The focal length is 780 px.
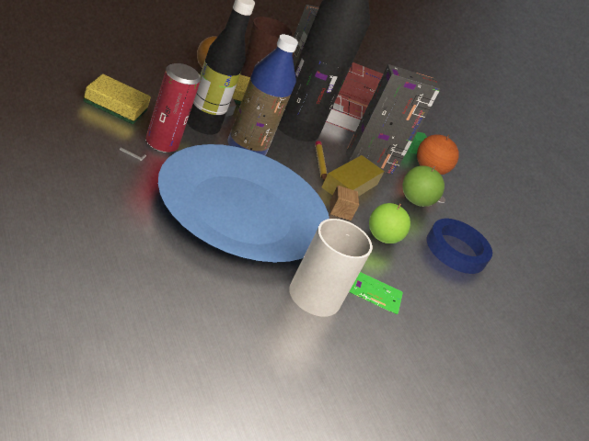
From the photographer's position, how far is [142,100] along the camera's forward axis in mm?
1252

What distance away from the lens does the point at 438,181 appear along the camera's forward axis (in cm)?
132.6

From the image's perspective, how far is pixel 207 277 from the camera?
1032 millimetres

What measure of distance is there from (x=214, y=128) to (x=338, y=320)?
41.9 centimetres

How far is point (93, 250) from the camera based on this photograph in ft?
3.27

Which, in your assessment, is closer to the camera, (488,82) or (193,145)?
(193,145)

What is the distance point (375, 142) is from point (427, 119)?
1.041 feet

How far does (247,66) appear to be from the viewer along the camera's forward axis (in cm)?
148.2

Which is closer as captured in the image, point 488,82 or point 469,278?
point 469,278

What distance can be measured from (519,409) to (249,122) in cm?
59.1

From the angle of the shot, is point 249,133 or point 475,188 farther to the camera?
point 475,188

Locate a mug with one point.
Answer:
(329,266)

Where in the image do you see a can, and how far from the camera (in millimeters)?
(172,107), 1160 millimeters

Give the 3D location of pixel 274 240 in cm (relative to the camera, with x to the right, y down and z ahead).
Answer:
(-2.9, 2.9, 113.8)

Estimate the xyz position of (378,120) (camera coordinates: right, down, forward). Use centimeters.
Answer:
(14.4, -17.1, 133.8)

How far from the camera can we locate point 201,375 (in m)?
0.90

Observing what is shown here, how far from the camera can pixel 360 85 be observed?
5.183 feet

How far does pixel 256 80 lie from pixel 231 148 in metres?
0.12

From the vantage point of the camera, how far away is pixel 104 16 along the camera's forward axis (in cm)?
148.4
